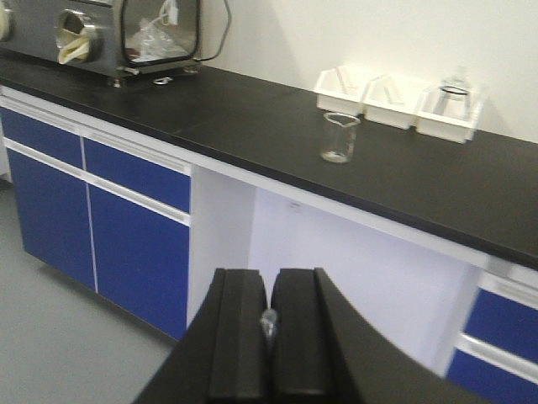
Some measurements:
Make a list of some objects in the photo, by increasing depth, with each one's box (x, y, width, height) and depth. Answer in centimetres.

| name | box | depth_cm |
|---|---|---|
| blue cabinet | [446, 273, 92, 131] | 74.8 |
| clear glass beaker | [320, 113, 40, 50] | 89.2 |
| white plastic bin | [416, 86, 71, 57] | 113.8 |
| clear glass bottle | [433, 66, 39, 54] | 114.7 |
| blue cabinet | [90, 186, 99, 152] | 117.8 |
| blue cabinet | [8, 150, 86, 139] | 132.5 |
| white plastic bin | [364, 74, 68, 55] | 134.7 |
| white plastic bin | [314, 66, 67, 49] | 135.5 |

